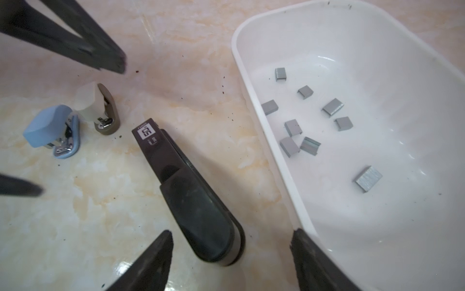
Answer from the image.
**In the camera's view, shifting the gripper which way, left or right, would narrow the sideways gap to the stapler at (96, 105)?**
left

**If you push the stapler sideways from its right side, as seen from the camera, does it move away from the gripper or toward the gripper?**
away from the gripper

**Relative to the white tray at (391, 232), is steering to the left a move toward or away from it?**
away from

